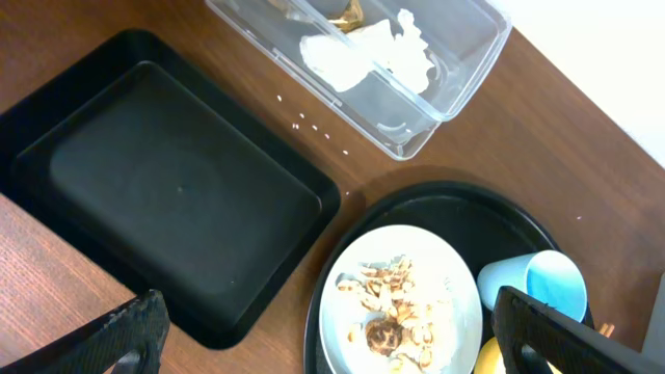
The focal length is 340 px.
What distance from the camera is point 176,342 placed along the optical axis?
30.2 cm

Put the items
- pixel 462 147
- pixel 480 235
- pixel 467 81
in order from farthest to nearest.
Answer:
1. pixel 462 147
2. pixel 480 235
3. pixel 467 81

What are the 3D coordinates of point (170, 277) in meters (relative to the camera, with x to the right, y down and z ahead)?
(-0.151, 0.084, 0.312)

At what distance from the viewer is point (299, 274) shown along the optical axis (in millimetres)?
348

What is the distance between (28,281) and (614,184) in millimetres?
738

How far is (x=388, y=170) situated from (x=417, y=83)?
0.117 meters

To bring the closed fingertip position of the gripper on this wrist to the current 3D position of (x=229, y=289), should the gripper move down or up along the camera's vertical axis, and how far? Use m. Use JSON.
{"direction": "down", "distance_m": 0.064}

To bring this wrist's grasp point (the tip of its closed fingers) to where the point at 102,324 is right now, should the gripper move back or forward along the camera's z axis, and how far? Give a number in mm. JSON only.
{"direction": "back", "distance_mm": 24}

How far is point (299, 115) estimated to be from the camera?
0.393 meters

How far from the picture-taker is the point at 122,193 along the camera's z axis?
1.043ft

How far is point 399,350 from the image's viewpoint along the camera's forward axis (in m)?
0.345

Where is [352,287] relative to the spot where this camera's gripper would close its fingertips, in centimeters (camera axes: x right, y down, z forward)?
(2.1, 6.9, 25.3)

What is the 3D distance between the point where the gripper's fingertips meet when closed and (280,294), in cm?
25.8

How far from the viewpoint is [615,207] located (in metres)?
0.507

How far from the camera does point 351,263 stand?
354mm

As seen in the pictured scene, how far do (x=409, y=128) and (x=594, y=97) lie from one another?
37.5cm

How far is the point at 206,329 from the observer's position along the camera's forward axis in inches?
12.14

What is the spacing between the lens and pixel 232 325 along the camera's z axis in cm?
31.7

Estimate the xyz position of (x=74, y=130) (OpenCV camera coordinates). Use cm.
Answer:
(-24.8, -5.5, 32.0)

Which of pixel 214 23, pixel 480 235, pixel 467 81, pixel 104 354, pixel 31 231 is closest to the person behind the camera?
pixel 104 354

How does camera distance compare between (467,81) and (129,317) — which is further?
(467,81)

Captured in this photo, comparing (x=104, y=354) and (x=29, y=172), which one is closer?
(x=104, y=354)

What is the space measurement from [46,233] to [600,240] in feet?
2.182

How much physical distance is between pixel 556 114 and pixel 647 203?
20.6 centimetres

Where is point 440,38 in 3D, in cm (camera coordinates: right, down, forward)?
(14.5, -20.2, 45.6)

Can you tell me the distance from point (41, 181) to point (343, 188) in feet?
0.945
